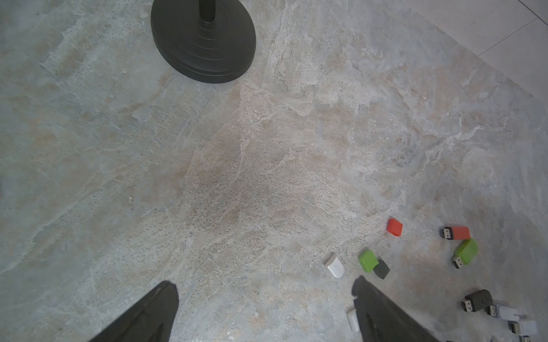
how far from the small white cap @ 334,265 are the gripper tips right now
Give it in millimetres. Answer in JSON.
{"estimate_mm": 138}
